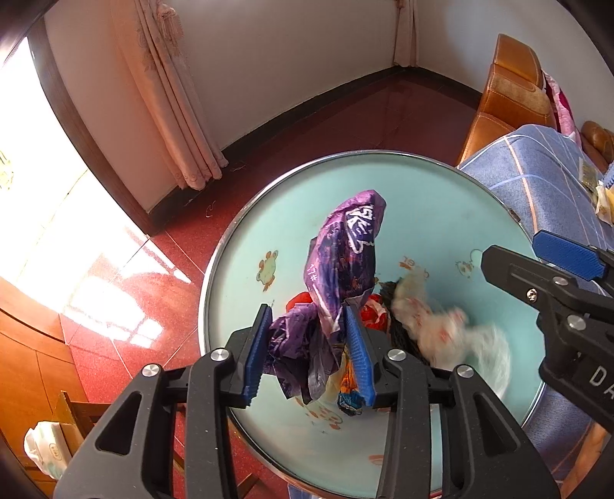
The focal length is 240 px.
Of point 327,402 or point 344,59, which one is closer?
point 327,402

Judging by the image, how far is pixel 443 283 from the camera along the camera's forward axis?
0.221 metres

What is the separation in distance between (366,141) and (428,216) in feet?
3.758

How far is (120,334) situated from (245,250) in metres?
0.960

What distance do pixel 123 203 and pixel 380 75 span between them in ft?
6.886

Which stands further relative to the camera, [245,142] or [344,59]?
[344,59]

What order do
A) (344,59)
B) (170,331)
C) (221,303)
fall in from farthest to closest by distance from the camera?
(344,59) → (170,331) → (221,303)

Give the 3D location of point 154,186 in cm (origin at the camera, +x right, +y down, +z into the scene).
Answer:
(-61.4, -26.4, 78.0)

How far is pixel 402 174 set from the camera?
0.540ft

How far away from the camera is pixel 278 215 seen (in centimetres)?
15.6

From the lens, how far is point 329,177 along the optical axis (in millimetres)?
161

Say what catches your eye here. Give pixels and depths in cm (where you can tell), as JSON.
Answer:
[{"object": "tissue pack", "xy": [46, 449]}, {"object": "blue checked cloth", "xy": [537, 184]}, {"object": "crumpled purple wrapper", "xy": [345, 253], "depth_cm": 12.7}, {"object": "white wrapper", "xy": [441, 330]}, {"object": "round basin", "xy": [422, 200], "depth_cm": 17.6}, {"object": "curtain", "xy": [173, 115], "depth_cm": 58.1}]

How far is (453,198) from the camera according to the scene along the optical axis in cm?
15.8

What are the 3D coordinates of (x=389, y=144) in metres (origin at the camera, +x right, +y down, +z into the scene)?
(0.447, -0.583, 1.139)

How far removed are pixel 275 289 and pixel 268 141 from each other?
1162 millimetres

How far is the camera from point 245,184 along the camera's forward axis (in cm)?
100.3

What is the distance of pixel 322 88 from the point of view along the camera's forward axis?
121.2 centimetres

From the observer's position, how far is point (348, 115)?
1306mm
